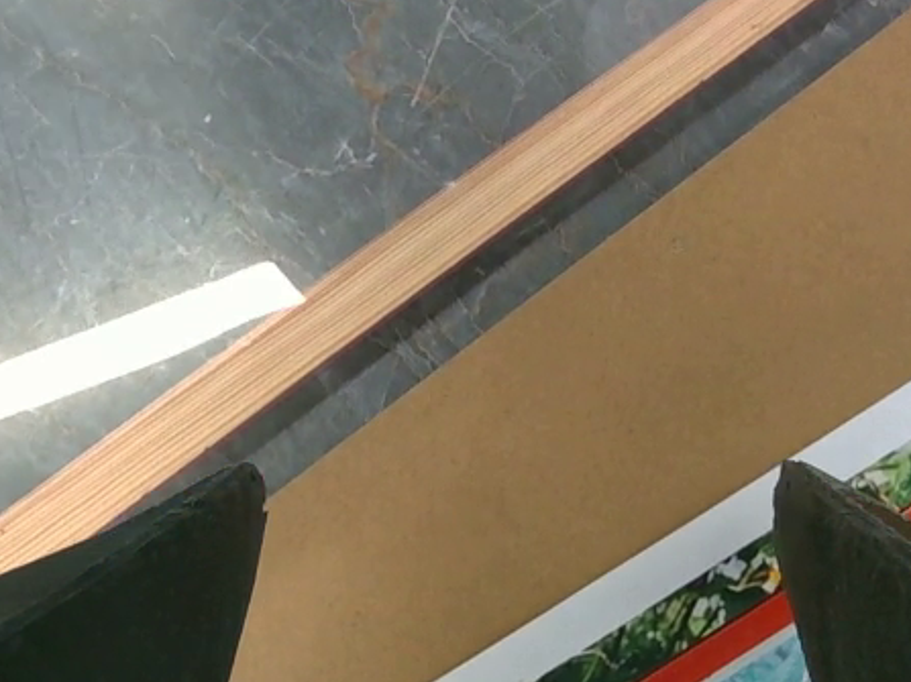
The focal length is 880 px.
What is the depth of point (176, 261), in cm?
24.2
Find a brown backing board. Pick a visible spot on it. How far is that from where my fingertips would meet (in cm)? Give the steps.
Where the fingertips would meet: at (514, 481), depth ≈ 14.9 cm
Brown backing board: at (895, 214), depth ≈ 24.6 cm
Forward = object depth - fingertip depth = 24.6 - 14.9 = 9.7 cm
Right of the fingertips ≈ 10.6 cm
Down from the fingertips ≈ -6.4 cm
Straight-line distance = √(forward² + right² + down²) = √(9.7² + 10.6² + (-6.4)²) = 15.7 cm
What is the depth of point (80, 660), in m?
0.089
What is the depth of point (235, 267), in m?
0.244
